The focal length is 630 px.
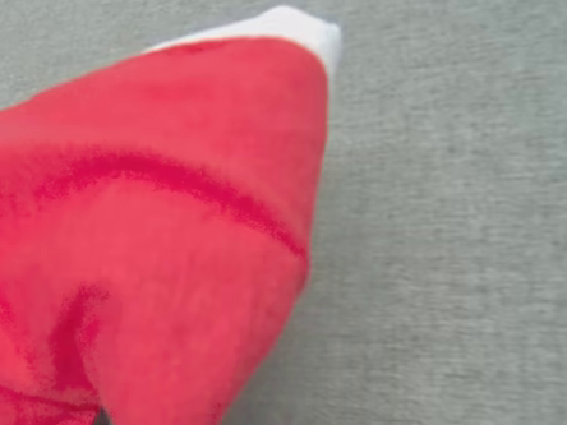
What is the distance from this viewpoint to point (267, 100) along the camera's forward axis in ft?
0.35

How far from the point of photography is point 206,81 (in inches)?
4.19

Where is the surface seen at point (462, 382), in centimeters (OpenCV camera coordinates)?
(3.6, 3.5, 13.5)

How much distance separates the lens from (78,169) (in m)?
0.10

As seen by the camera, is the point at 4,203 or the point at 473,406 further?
the point at 473,406

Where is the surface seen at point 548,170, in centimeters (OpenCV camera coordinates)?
(5.8, -0.8, 16.1)

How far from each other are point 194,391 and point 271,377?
6.0 centimetres

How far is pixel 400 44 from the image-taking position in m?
0.20

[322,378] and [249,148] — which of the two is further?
[322,378]

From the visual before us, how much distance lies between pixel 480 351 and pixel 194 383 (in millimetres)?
75

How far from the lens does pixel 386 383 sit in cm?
13.7

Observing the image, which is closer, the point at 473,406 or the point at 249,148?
the point at 249,148

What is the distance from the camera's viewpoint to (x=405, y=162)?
0.559 ft

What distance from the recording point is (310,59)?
0.12 meters

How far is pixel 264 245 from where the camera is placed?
9.6cm

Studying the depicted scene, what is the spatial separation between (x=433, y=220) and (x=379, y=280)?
2.0cm

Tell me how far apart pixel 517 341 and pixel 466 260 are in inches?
0.83

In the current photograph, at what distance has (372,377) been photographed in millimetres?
138

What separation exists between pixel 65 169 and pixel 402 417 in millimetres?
84

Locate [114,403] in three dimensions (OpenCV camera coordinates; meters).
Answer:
(-0.023, 0.026, 0.081)
